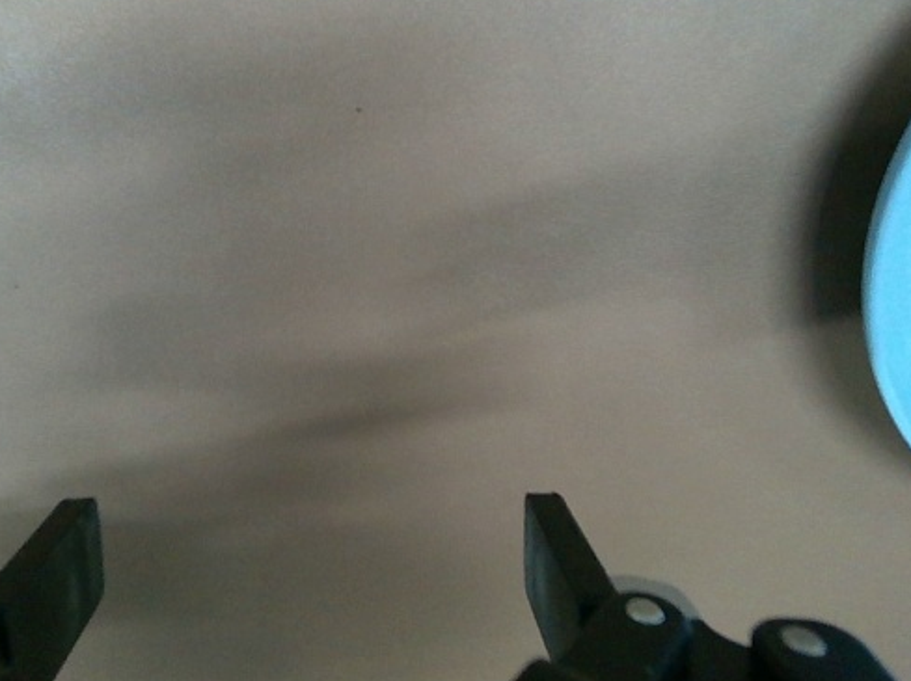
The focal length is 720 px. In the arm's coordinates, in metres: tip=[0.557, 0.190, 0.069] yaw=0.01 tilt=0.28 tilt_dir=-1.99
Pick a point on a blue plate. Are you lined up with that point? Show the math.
Blue plate: at (910, 244)
Going straight down, the gripper lands at: (352, 347)
Offset right in the picture ≈ 0.153 m
Offset up in the picture ≈ 0.043 m
Picture right, in the arm's axes = (cos(yaw), sin(yaw)) = (cos(0.01), sin(0.01)) = (1.000, 0.010)
Picture up, in the arm's axes = (-sin(yaw), cos(yaw)) = (-0.010, 1.000)
Move = offset right × picture right + offset up × picture up = 0.153 × (1.000, 0.010) + 0.043 × (-0.010, 1.000) = (0.153, 0.045) m
New position = tip + move = (0.557, 0.190) + (0.153, 0.045) = (0.710, 0.235) m
Length of the move = √(0.153² + 0.045²) = 0.159 m
Lined up (within 0.02 m)? 0.159 ≥ 0.02, so no
